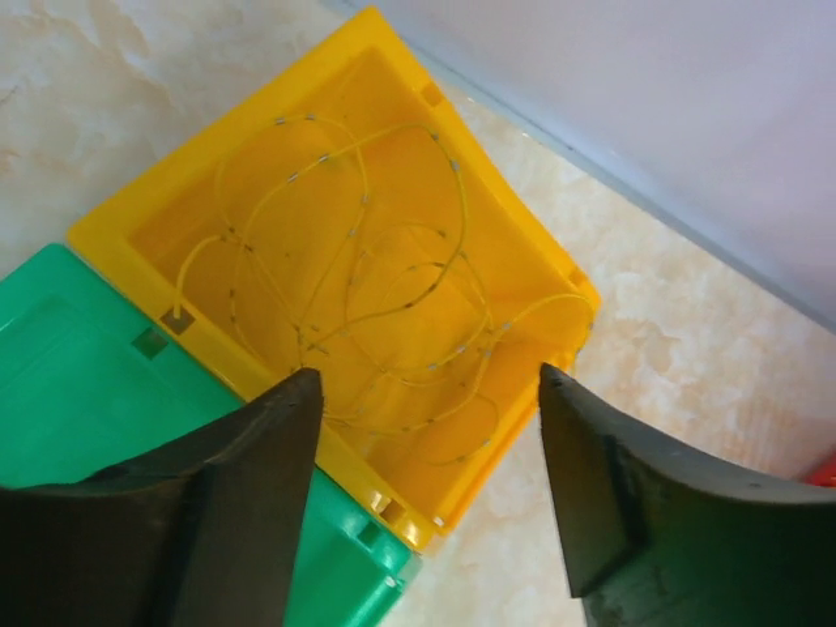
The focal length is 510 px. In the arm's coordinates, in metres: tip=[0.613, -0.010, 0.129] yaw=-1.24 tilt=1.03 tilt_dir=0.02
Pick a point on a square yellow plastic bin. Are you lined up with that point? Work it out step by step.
Square yellow plastic bin: pixel (237, 145)
Spot straight below the gripper: (334, 372)
Offset right in the image ≈ -0.054 m
Offset up in the image ≈ 0.068 m
Image right, in the arm's axes = (cos(yaw), sin(yaw)) = (cos(-1.24), sin(-1.24)) = (0.325, -0.946)
Image up, in the arm's axes = (-sin(yaw), cos(yaw)) = (0.946, 0.325)
Move = offset right · image right + offset up · image up = -0.054 · (0.325, -0.946) + 0.068 · (0.946, 0.325) = (0.047, 0.073) m
Target = tip + move = (0.613, -0.010) + (0.047, 0.073) = (0.660, 0.063) m
Length of the move = √(0.047² + 0.073²) = 0.087 m
Lined up (within 0.02 m)? 0.087 ≥ 0.02, so no
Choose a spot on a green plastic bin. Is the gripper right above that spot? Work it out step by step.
Green plastic bin: pixel (79, 379)
Spot straight below the gripper: (334, 372)
Offset right in the image ≈ -0.101 m
Offset up in the image ≈ -0.001 m
Image right, in the arm's axes = (cos(yaw), sin(yaw)) = (cos(-1.24), sin(-1.24)) = (0.325, -0.946)
Image up, in the arm's axes = (-sin(yaw), cos(yaw)) = (0.946, 0.325)
Move = offset right · image right + offset up · image up = -0.101 · (0.325, -0.946) + (-0.001) · (0.946, 0.325) = (-0.034, 0.095) m
Target = tip + move = (0.613, -0.010) + (-0.034, 0.095) = (0.579, 0.085) m
Length of the move = √((-0.034)² + 0.095²) = 0.101 m
Lined up (within 0.02 m)? 0.101 ≥ 0.02, so no
